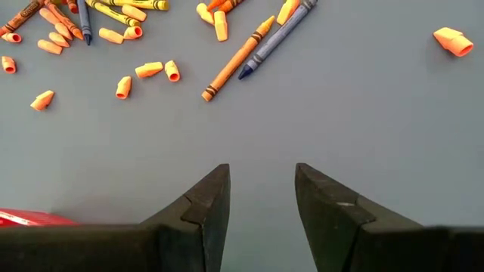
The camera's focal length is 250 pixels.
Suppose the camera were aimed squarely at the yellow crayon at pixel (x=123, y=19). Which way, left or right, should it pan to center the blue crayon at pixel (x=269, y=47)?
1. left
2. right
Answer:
2. right
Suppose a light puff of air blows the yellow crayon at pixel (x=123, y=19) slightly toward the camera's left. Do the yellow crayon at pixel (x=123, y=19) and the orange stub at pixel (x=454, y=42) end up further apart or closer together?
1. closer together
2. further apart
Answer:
2. further apart
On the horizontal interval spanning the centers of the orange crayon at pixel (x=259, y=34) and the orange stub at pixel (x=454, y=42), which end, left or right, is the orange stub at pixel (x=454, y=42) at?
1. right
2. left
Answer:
1. right
